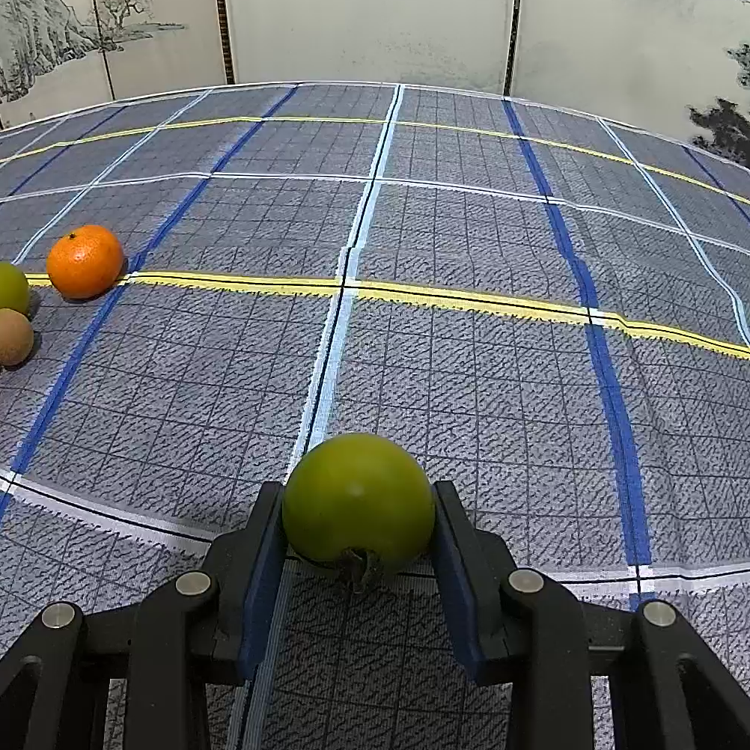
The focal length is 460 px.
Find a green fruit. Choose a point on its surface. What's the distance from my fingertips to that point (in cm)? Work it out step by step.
Where the fingertips would meet: at (356, 504), depth ≈ 12.9 cm
Green fruit: at (358, 495), depth ≈ 9.7 cm
Ahead = object depth − fingertip depth = 9.7 − 12.9 = -3.2 cm
Right of the fingertips ≈ 0.0 cm
Down from the fingertips ≈ -1.1 cm
Total distance = √(ahead² + right² + down²) = √((-3.2)² + 0.0² + (-1.1)²) = 3.4 cm
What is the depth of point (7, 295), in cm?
16.4
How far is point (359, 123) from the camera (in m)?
0.317
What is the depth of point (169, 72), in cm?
76.6
